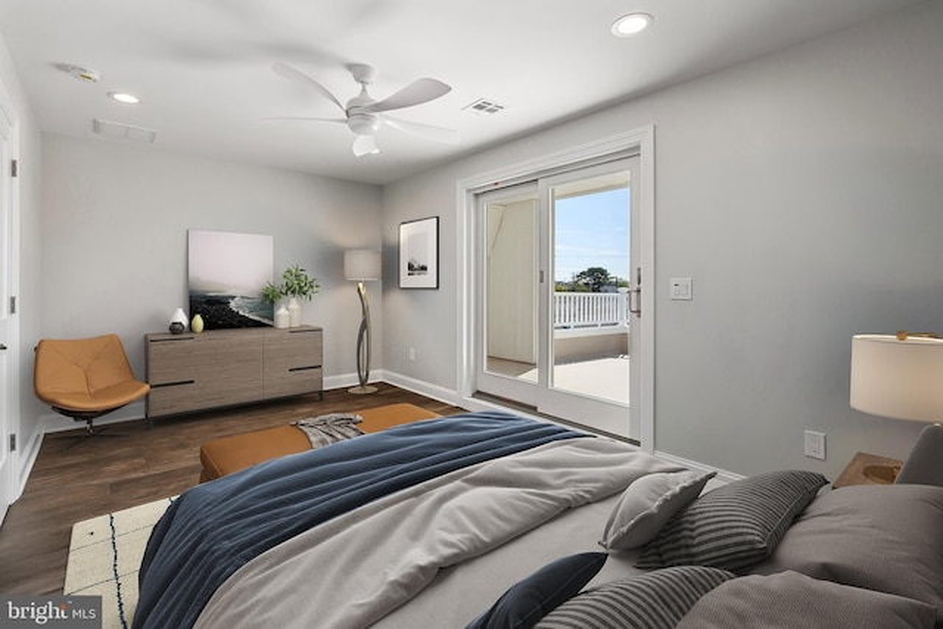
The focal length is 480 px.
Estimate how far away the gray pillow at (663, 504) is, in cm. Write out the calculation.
Edges: (604, 548), (690, 469)
Real size ≈ 26.4 cm
Size in pixels = √((690 - 604)² + (548 - 469)²) = 117 px
Depth = focal length · real size / size in pixels = 480 · 26.4 / 117 = 108.3 cm
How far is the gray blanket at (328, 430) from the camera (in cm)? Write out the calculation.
Edges: (300, 430), (362, 417)
Real size ≈ 31.8 cm
Size in pixels = √((362 - 300)² + (430 - 417)²) = 63 px
Depth = focal length · real size / size in pixels = 480 · 31.8 / 63 = 242.3 cm
